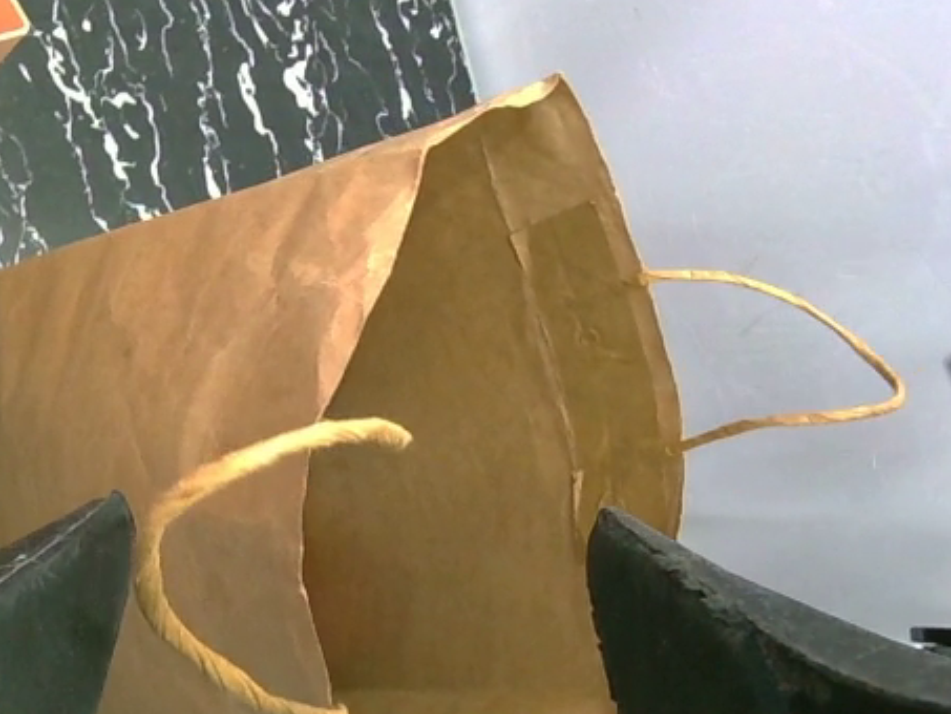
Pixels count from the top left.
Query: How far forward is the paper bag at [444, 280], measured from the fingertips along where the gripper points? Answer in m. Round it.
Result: 0.20 metres.
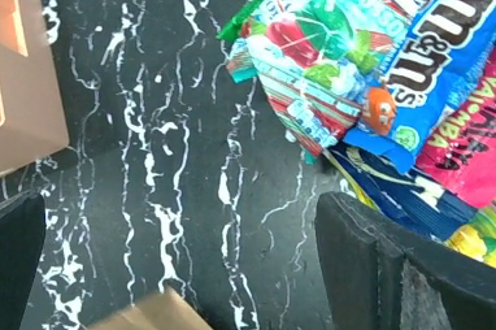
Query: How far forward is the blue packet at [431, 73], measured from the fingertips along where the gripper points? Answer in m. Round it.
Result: 0.14 metres.
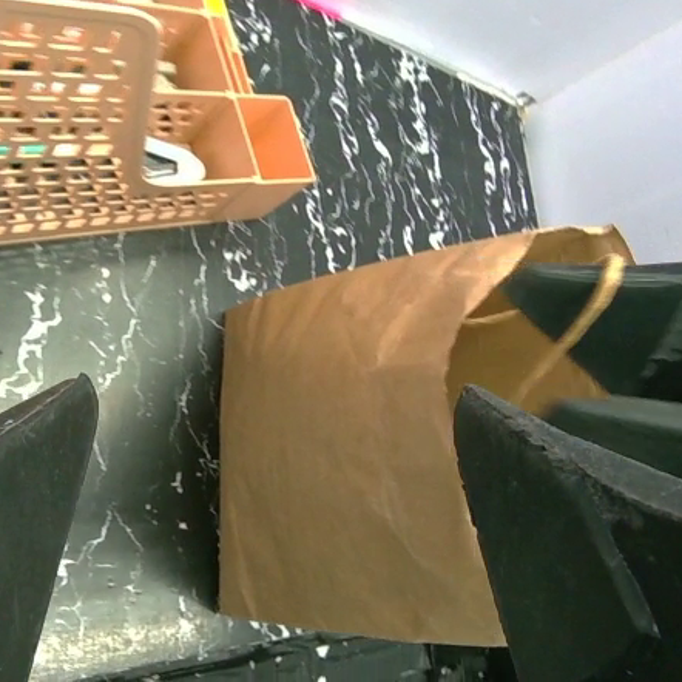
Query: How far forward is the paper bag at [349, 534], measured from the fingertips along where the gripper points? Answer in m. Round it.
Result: 0.05 metres.
